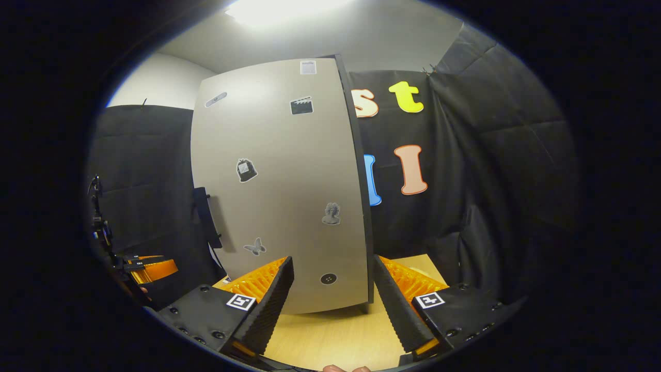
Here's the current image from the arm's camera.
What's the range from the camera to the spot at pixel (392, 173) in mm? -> 836
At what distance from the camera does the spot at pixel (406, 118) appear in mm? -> 812
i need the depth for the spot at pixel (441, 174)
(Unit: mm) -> 780
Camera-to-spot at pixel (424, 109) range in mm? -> 790
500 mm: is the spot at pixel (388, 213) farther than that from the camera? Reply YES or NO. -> YES.
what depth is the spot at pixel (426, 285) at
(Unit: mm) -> 79
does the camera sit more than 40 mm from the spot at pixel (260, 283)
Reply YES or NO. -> YES.
